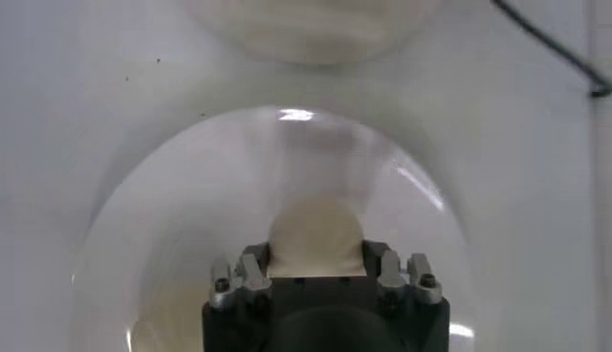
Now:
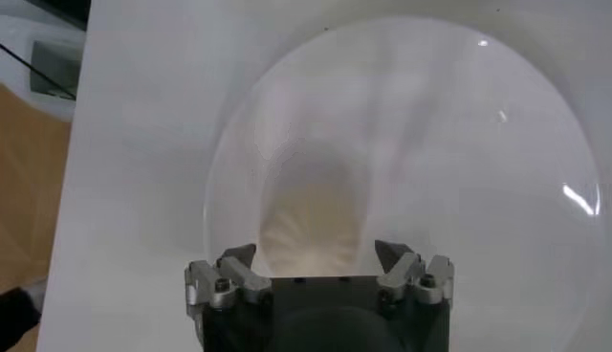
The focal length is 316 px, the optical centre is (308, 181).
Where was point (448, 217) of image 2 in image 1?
hidden
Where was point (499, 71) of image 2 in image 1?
[373, 145]
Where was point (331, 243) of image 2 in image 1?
hidden
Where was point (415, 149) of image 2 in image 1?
hidden
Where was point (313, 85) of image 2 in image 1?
[186, 176]
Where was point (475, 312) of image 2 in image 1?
out of view
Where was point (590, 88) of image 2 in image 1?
[462, 151]
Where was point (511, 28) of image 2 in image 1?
[384, 100]
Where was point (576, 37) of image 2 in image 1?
[443, 105]
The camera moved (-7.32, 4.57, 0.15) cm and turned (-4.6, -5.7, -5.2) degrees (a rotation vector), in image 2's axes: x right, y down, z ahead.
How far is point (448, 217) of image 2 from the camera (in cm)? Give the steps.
In image 1: hidden, so can't triangulate
Estimated depth: about 26.9 cm
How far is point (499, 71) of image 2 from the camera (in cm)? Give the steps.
In image 1: (373, 145)
Lens distortion: small
With the camera's turn undone = (373, 145) rotated by (4.6, 5.7, 5.2) degrees = (412, 125)
Disparity in x = 412 - 499 = -87 px
Pixels from centre = 412 - 308 = 104 px
Depth = (focal length * move right - pixels from centre * move ahead) / disparity = (316 * (-7.32) - 104 * 0.15) / (-87) = (-2313.12 - 15.6) / (-87) = -2328.72 / (-87) = 26.8 cm
